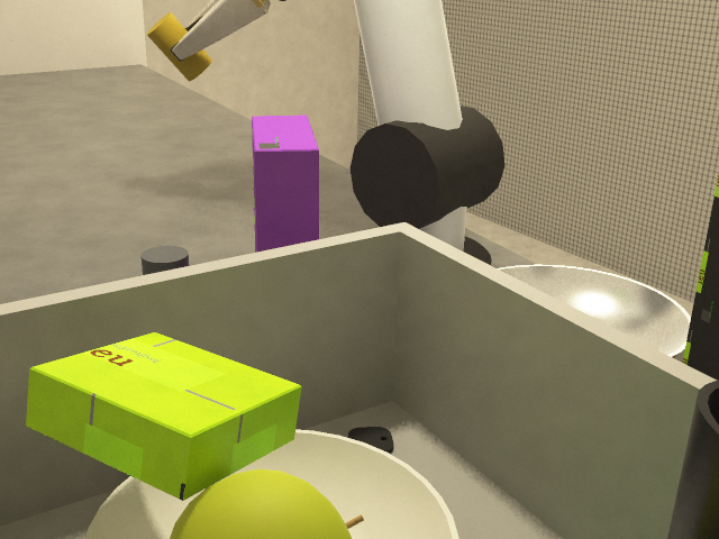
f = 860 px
point-to-point distance the cylinder located at 169,38–the box located at 163,411 (meters):
0.58
point-to-point distance the spot at 319,501–the spot at 229,122 (meters):
1.03
point-to-point distance the spot at 570,528–the spot at 680,458 (meters):
0.09
point-to-point distance the spot at 271,529–the spot at 475,300 (meters):
0.21
which nearer the box located at 163,411 or the cylinder located at 169,38:
box
